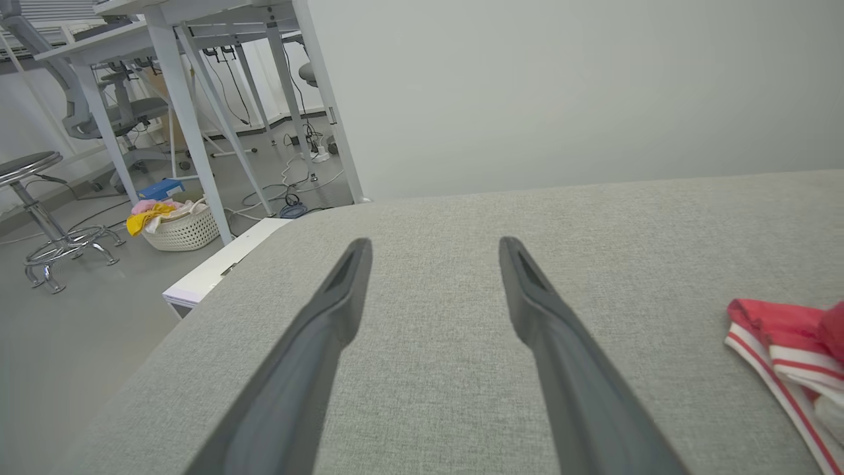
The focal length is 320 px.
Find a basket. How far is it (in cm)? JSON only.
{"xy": [186, 233], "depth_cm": 115.2}
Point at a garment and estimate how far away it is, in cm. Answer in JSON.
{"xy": [136, 221], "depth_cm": 113.0}
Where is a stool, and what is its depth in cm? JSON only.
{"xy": [66, 245], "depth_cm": 149.3}
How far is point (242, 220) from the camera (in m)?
1.378
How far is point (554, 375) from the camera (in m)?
0.067
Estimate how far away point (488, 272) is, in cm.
28.8
